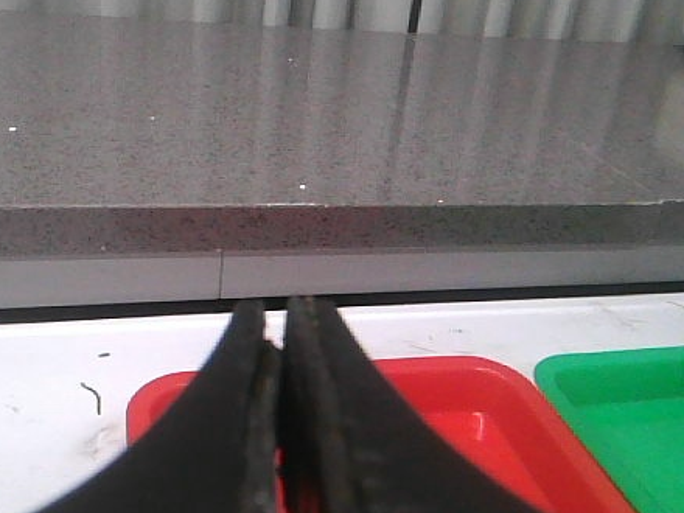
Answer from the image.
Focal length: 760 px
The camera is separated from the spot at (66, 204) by 526 mm.
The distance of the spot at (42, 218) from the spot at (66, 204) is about 18 mm.
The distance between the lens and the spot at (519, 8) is 1273 mm.
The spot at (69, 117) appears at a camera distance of 684 mm.
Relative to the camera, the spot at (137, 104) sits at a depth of 738 mm.
